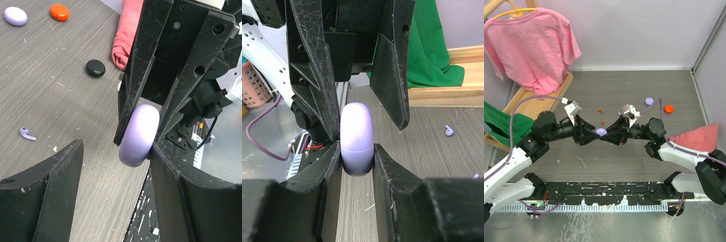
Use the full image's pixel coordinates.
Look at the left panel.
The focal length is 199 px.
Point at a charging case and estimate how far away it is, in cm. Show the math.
Pixel: (95, 68)
Edge pixels: (85, 66), (105, 70)
Size in the image = sqrt((105 - 85)**2 + (70 - 66)**2) = 20 px
Real size ~ 4.8 cm
Depth = focal length * real size / size in the image = 199 * 4.8 / 20 = 47.8 cm
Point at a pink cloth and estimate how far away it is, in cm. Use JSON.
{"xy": [125, 35], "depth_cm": 55.2}
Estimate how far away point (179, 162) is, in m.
0.100
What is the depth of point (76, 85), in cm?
45.9
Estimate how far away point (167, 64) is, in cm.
18.7
